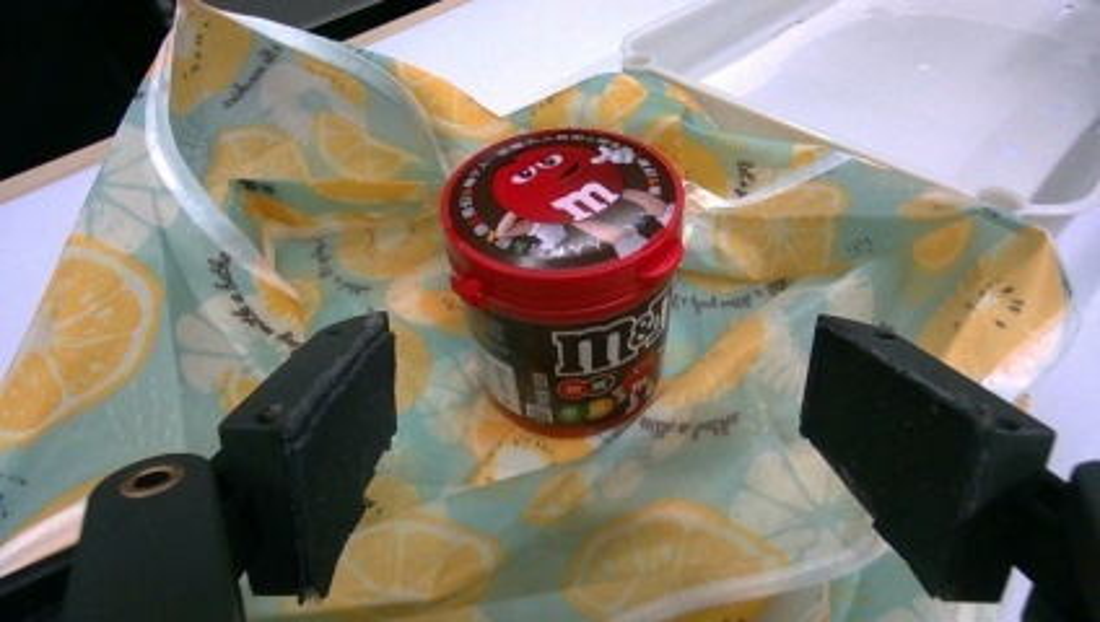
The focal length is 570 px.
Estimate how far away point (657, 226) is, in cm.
13.8
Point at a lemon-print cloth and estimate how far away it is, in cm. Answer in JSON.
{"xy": [585, 529], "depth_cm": 13.4}
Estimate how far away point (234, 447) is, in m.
0.06
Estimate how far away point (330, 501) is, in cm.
7.3
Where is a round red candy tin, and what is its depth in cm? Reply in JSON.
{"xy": [564, 200], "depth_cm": 14.4}
